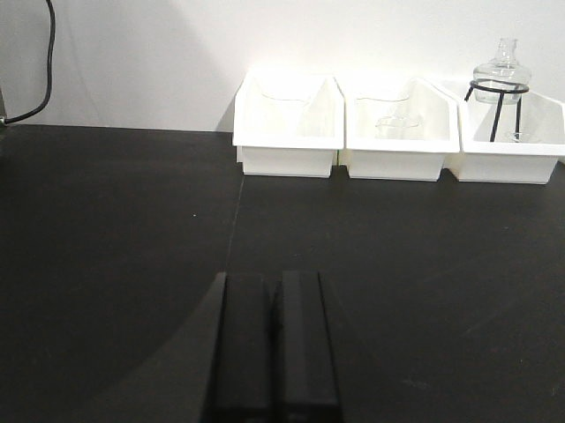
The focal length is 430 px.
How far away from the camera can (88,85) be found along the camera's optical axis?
80.6cm

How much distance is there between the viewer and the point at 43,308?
37.2cm

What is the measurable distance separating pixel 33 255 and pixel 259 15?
1.719 ft

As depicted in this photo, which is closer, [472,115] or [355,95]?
[472,115]

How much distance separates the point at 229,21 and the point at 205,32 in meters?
0.047

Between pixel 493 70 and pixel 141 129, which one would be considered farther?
pixel 141 129

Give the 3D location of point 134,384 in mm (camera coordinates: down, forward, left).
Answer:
(31, 72, 22)

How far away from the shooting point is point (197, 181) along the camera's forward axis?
2.039ft

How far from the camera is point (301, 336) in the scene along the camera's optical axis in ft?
0.289

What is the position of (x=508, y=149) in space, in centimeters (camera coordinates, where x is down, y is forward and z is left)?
(-6.0, 59.9, -32.5)

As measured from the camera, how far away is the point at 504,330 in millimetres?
362

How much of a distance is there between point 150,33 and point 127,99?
0.421ft

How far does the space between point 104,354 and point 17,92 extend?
668 millimetres

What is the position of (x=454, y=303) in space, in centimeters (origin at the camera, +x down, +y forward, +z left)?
(9.9, 39.2, -16.4)

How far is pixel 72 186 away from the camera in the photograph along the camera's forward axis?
23.39 inches

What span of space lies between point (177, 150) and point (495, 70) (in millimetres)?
501

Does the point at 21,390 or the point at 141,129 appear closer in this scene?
the point at 21,390

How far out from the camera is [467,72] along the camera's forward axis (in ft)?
2.576

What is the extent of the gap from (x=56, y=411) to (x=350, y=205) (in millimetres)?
389

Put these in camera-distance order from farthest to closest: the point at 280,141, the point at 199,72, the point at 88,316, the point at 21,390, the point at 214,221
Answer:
the point at 199,72 > the point at 280,141 > the point at 214,221 > the point at 88,316 > the point at 21,390

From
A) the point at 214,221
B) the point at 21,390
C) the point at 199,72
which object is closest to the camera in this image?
the point at 21,390

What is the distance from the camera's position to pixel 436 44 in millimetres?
763

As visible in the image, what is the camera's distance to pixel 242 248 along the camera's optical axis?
0.464 meters
